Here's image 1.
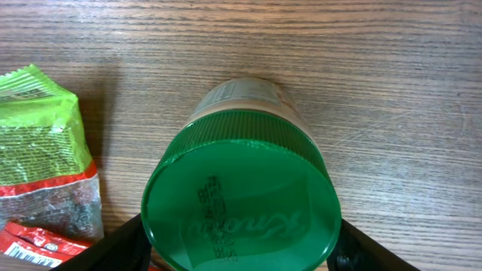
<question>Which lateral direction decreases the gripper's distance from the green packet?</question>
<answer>left</answer>
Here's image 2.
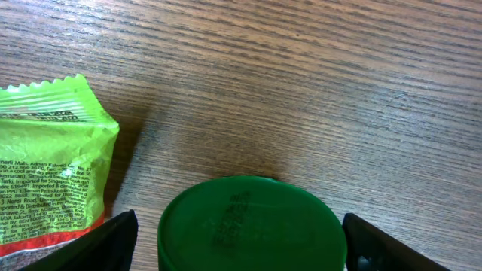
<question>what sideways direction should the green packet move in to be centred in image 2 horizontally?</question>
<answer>right</answer>
